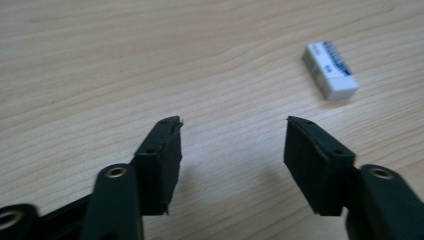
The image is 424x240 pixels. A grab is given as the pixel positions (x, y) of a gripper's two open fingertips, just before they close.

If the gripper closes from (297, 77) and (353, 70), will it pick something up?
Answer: Yes

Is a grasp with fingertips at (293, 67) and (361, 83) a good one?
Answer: Yes

